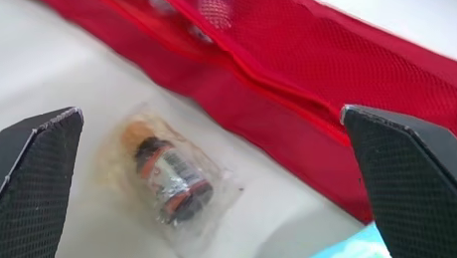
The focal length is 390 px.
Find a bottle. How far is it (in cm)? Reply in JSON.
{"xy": [182, 190], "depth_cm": 21.4}
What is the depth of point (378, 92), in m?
0.281
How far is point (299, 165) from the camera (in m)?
0.246
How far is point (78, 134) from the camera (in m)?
0.103
